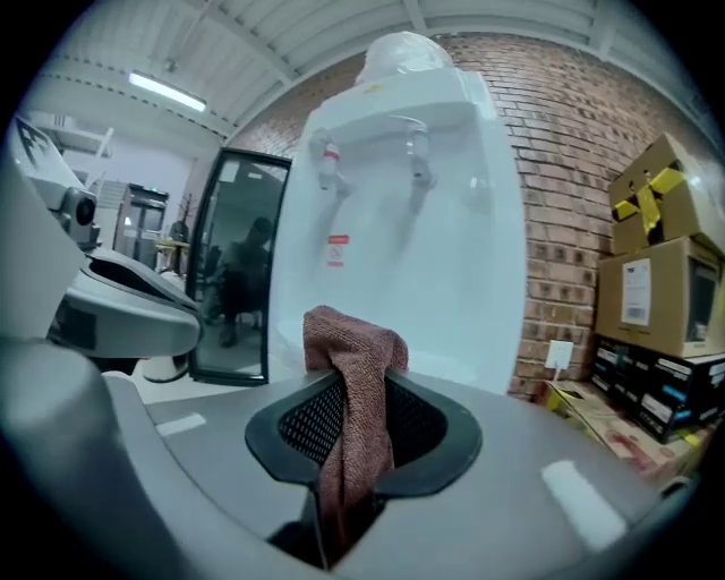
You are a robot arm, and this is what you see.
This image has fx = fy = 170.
pixel x=375, y=180 camera depth = 20.2 cm
estimated 3D distance, the cloth at x=352, y=385 to the dispenser at x=419, y=225 = 16.3 cm
farthest of the cloth at x=352, y=385 and the dispenser at x=419, y=225 = The dispenser
pixel x=280, y=240/pixel x=237, y=152 closer to camera = Pixel x=280, y=240
3D dist pixel x=466, y=182 to pixel x=237, y=152 = 90.9 cm
pixel x=499, y=390 depth estimate = 10.8 cm
